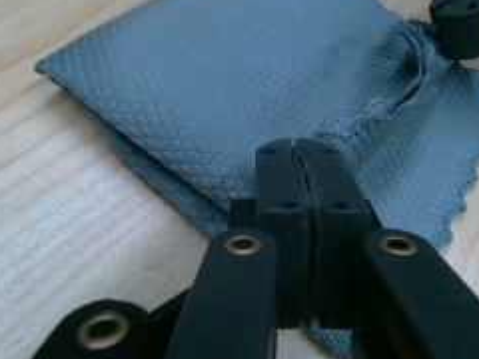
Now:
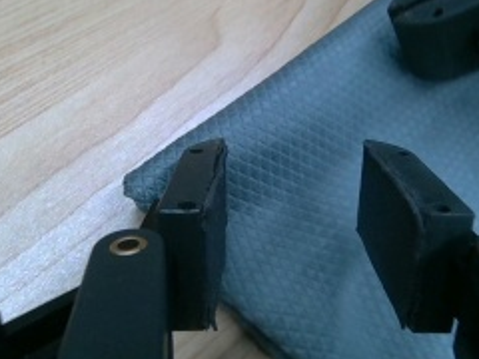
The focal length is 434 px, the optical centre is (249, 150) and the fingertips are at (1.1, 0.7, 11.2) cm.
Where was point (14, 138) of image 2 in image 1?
out of view
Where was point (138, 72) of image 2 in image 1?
[67, 2]
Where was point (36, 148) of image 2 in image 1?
out of view
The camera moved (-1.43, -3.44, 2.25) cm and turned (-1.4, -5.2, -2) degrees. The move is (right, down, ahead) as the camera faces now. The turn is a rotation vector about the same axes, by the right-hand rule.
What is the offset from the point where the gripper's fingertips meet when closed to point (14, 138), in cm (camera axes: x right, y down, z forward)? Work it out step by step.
Same point in image 1: out of view, so can't triangulate
Depth ~ 11.8 cm
Right of the camera = (x - centre x) * depth / focal length = (14 - 249) * 11.8 / 434 = -6.4 cm
Down from the camera = (y - centre y) * depth / focal length = (138 - 150) * 11.8 / 434 = -0.3 cm
From the fingertips = (right, down, depth) - fingertips = (-6.4, -0.3, 11.8) - (1.1, 0.7, 11.2) = (-7.5, -1.0, 0.6) cm
Between the fingers? no
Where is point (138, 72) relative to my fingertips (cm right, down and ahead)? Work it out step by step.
Same point in image 1: (67, 2)
Lens distortion: small
With the camera's turn undone = (67, 2) rotated by (1.4, 5.2, 2) degrees = (116, -10)
Disparity in y = -10 - 72 = -82 px
Pixels from centre = -10 - 150 = -160 px
Depth = (focal length * move down - pixels from centre * move ahead) / disparity = (434 * (-3.44) - (-160) * 2.25) / (-82) = (-1492.96 - (-360)) / (-82) = -1132.96 / (-82) = 13.8 cm
Right of the camera = (x - centre x) * depth / focal length = (138 - 249) * 13.8 / 434 = -3.5 cm
Down from the camera = (y - centre y) * depth / focal length = (72 - 150) * 13.8 / 434 = -2.5 cm
From the fingertips = (right, down, depth) - fingertips = (-3.5, -2.5, 13.8) - (1.1, 0.7, 11.2) = (-4.6, -3.2, 2.6) cm
Between the fingers? no
